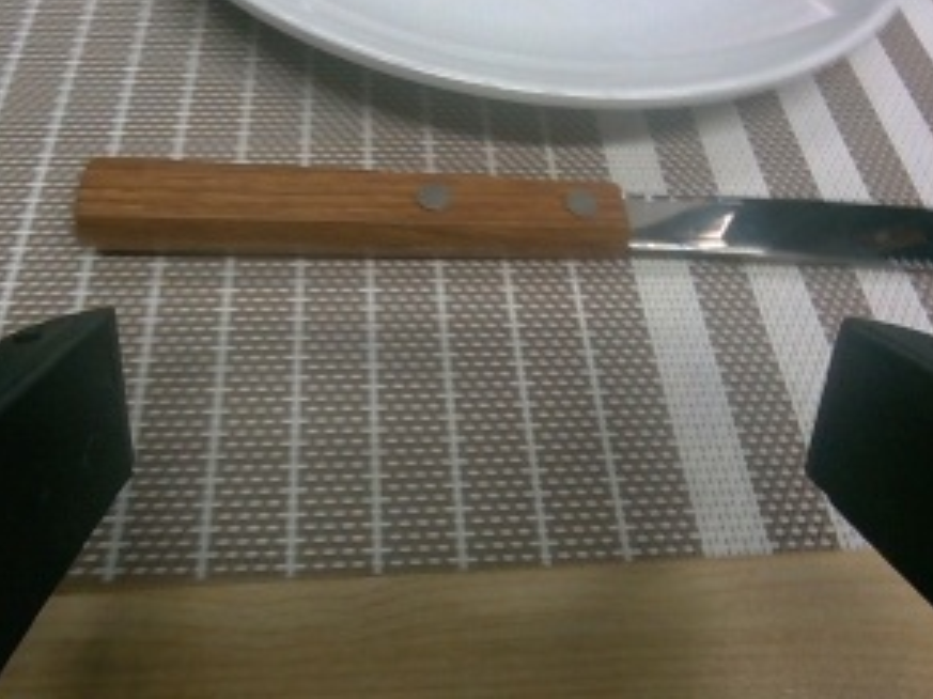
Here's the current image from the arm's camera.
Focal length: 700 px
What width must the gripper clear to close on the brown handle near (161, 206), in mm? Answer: Approx. 15 millimetres.
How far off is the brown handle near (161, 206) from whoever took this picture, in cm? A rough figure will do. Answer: Approx. 12 centimetres.
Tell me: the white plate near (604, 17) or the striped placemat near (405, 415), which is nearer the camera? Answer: The striped placemat.
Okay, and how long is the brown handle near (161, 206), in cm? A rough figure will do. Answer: Approx. 10 centimetres.
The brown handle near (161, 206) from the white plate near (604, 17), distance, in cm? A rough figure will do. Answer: Approx. 11 centimetres.
